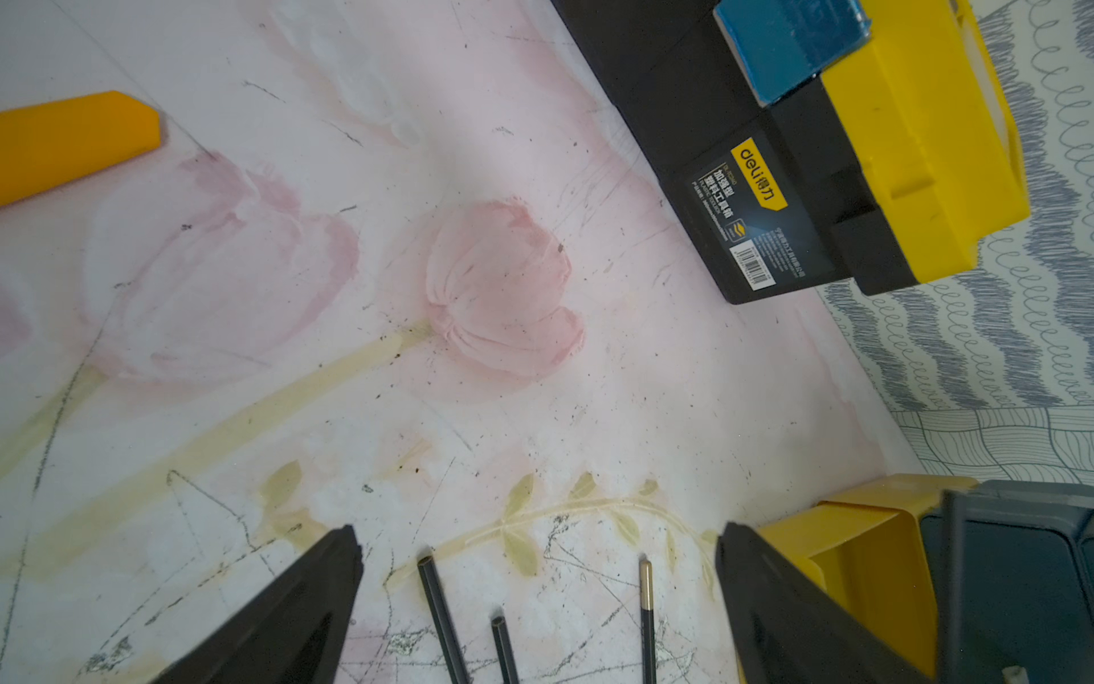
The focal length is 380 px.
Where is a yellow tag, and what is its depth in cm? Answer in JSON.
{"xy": [750, 160], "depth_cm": 27.9}
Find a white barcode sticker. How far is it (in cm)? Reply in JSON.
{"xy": [746, 255], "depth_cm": 31.9}
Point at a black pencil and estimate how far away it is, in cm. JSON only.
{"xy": [427, 568], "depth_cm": 17.9}
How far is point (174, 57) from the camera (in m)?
0.17
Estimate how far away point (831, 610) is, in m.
0.07
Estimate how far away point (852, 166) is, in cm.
23.8
